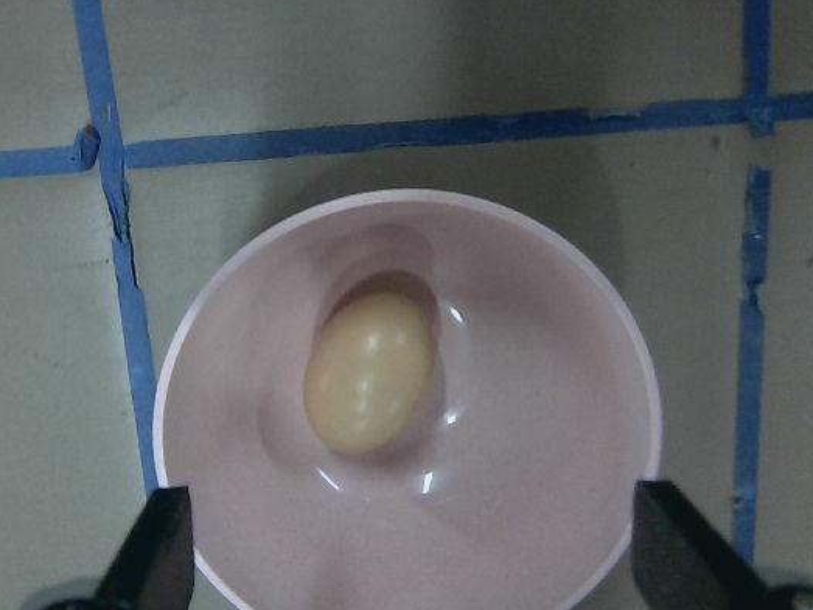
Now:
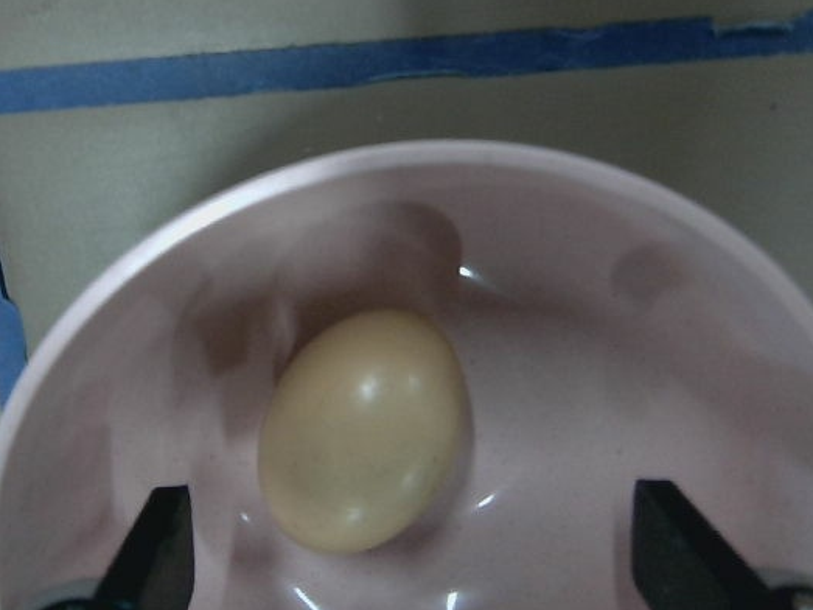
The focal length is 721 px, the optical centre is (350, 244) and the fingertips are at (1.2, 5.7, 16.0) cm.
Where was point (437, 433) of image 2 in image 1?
[414, 370]
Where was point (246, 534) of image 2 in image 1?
[295, 439]
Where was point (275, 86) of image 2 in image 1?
[313, 151]
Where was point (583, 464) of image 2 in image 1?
[505, 395]
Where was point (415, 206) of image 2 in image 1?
[402, 227]
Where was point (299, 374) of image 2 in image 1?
[329, 334]
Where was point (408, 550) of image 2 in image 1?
[399, 451]
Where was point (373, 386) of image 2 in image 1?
[375, 341]
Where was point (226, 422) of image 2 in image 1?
[282, 366]
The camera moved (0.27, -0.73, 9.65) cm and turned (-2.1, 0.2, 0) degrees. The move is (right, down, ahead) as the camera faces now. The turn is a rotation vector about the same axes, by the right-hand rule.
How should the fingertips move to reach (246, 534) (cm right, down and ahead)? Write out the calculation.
In image 1: (295, 439)
Lens distortion: small
Corrected for the turn = (295, 439) rotated by (2.1, -0.2, 0) degrees = (293, 411)
Shift in y = 411 − 534 = -123 px
Pixels from centre = 411 − 244 = 167 px
Depth = (focal length × move down − pixels from centre × move ahead) / shift = (721 × (-0.73) − 167 × 9.65) / (-123) = (-526.33 − 1611.55) / (-123) = -2137.88 / (-123) = 17.4 cm
Right of the camera = (x − centre x) × depth / focal length = (246 − 350) × 17.4 / 721 = -2.5 cm
Down from the camera = (y − centre y) × depth / focal length = (534 − 244) × 17.4 / 721 = 7.0 cm
Offset = (right, down, depth) − fingertips = (-2.5, 7.0, 17.4) − (1.2, 5.7, 16.0) = (-3.7, 1.3, 1.4) cm
If I closed now, would that point be between the fingertips? maybe
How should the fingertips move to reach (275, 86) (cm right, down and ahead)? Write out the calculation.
In image 1: (313, 151)
Lens distortion: small
Corrected for the turn = (313, 151) rotated by (2.1, -0.2, 0) degrees = (310, 124)
Shift in y = 124 − 86 = 38 px
Pixels from centre = 124 − 244 = -120 px
Depth = (focal length × move down − pixels from centre × move ahead) / shift = (721 × (-0.73) − (-120) × 9.65) / 38 = (-526.33 − (-1158)) / 38 = 631.67 / 38 = 16.6 cm
Right of the camera = (x − centre x) × depth / focal length = (275 − 350) × 16.6 / 721 = -1.7 cm
Down from the camera = (y − centre y) × depth / focal length = (86 − 244) × 16.6 / 721 = -3.6 cm
Offset = (right, down, depth) − fingertips = (-1.7, -3.6, 16.6) − (1.2, 5.7, 16.0) = (-2.9, -9.3, 0.6) cm
If I closed now, would that point be between the fingertips? no
